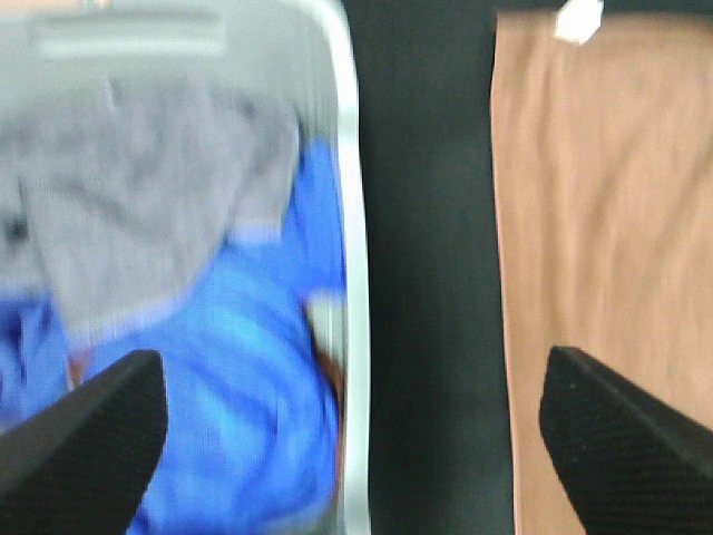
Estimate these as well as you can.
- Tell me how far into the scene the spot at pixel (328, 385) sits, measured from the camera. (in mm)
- 377 mm
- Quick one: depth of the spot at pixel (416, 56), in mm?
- 476 mm
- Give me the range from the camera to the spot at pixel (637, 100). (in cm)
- 46.8 cm
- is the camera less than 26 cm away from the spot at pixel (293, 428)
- no
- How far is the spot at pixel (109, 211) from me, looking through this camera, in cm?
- 38.3 cm
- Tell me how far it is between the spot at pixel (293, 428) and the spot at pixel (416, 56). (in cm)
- 31.9 cm
